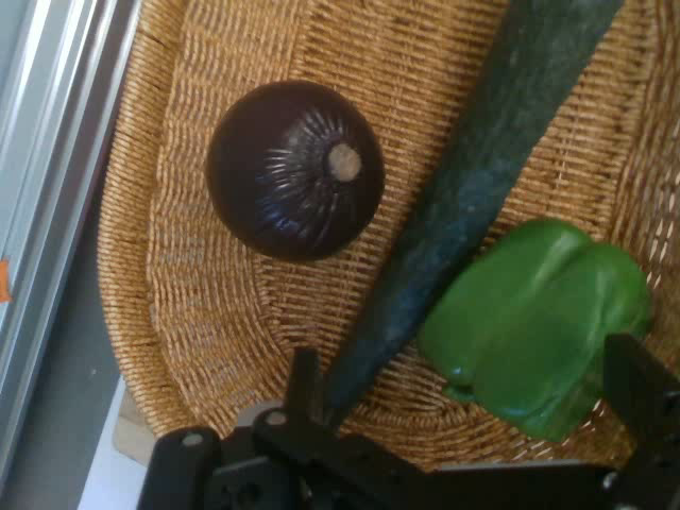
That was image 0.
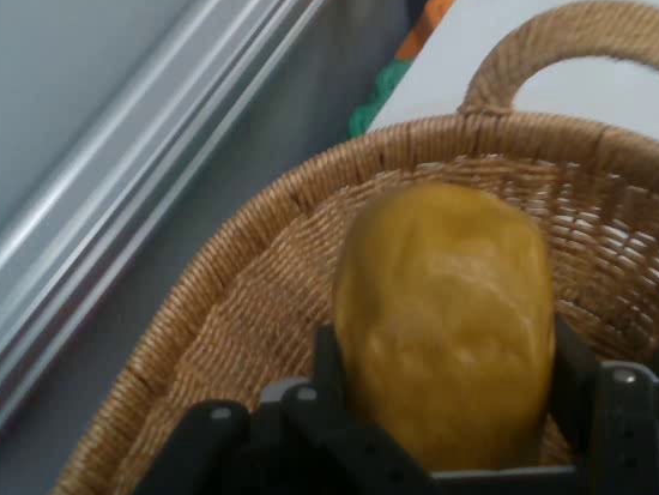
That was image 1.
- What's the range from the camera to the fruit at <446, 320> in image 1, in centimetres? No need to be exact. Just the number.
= 15
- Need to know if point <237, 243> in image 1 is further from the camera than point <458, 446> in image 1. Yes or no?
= yes
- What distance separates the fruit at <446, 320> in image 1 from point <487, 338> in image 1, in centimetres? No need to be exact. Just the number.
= 1
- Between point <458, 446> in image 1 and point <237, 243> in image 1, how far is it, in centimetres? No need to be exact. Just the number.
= 18
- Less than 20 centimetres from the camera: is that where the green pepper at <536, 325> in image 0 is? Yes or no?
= no
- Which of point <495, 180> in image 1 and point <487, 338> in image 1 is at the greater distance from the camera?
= point <495, 180> in image 1
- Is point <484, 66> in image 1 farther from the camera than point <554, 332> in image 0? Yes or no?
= yes
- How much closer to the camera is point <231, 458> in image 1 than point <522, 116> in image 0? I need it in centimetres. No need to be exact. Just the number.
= 13
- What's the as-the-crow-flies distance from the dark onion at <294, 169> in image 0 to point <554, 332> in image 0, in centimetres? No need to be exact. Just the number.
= 12
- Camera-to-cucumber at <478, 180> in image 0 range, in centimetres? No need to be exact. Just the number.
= 27
